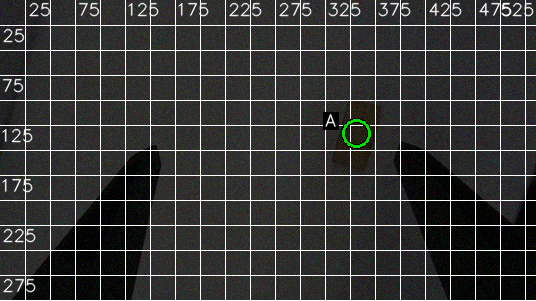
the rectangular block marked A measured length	2 inches
